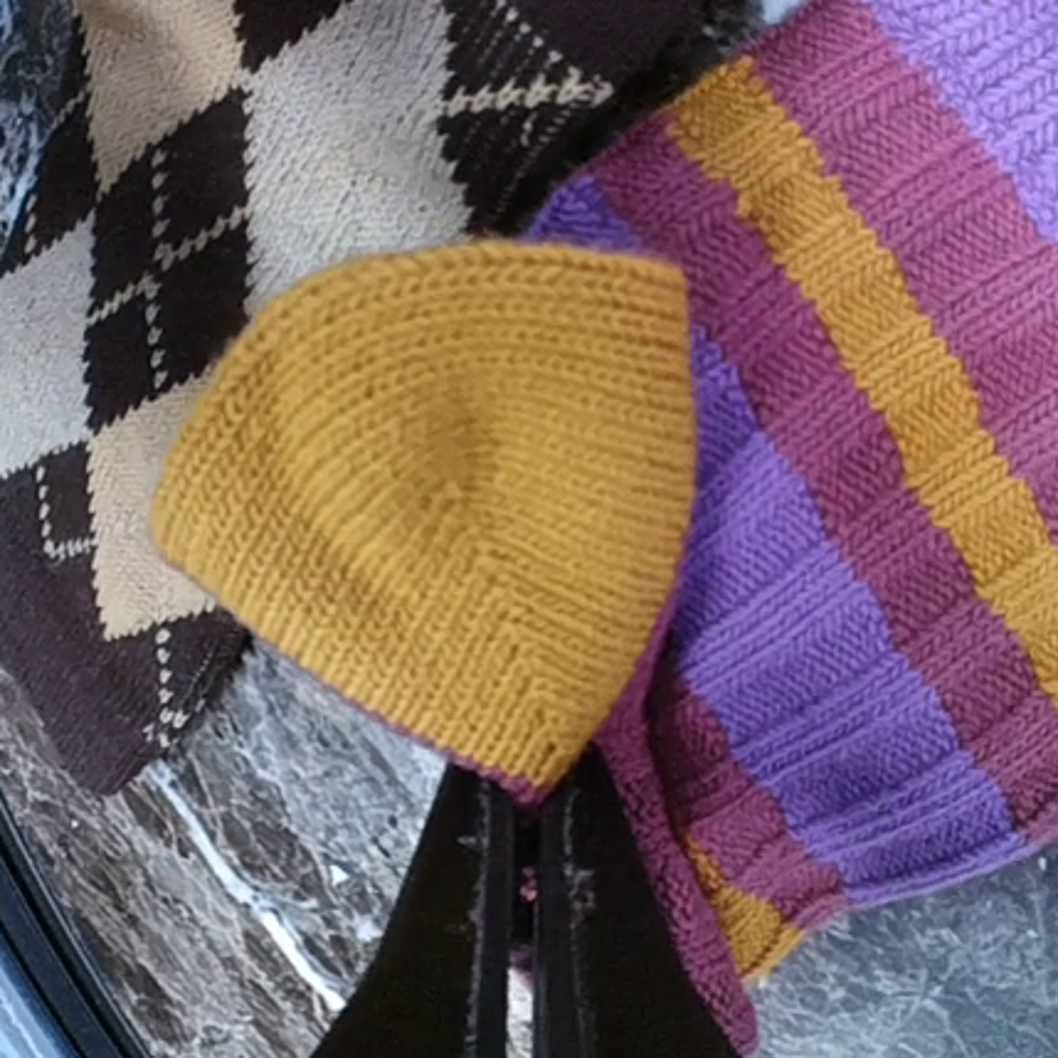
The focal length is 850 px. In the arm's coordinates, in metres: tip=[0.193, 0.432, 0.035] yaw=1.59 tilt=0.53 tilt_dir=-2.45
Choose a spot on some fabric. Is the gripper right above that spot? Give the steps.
Fabric: pixel (990, 220)
Spot straight below the gripper: (565, 731)
Offset right in the image ≈ 0.041 m
Offset up in the image ≈ 0.056 m
Image right, in the arm's axes = (cos(yaw), sin(yaw)) = (cos(1.59), sin(1.59)) = (-0.019, 1.000)
Image up, in the arm's axes = (-sin(yaw), cos(yaw)) = (-1.000, -0.019)
Move = offset right × image right + offset up × image up = 0.041 × (-0.019, 1.000) + 0.056 × (-1.000, -0.019) = (-0.057, 0.040) m
Target = tip + move = (0.193, 0.432) + (-0.057, 0.040) = (0.136, 0.472) m
Length of the move = √((-0.057)² + 0.040²) = 0.070 m
Lined up (within 0.02 m)? 0.070 ≥ 0.02, so no
